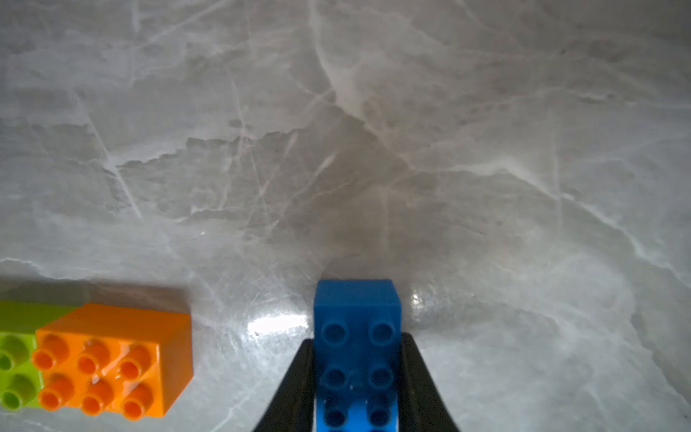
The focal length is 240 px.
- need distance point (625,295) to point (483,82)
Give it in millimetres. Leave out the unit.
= 103
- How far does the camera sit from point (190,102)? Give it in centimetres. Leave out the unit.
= 9.4
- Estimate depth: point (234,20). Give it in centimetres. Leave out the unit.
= 8.8
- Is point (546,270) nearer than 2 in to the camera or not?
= Nope.
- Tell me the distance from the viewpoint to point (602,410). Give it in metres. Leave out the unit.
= 0.112
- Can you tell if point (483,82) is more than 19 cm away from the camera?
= Nope.
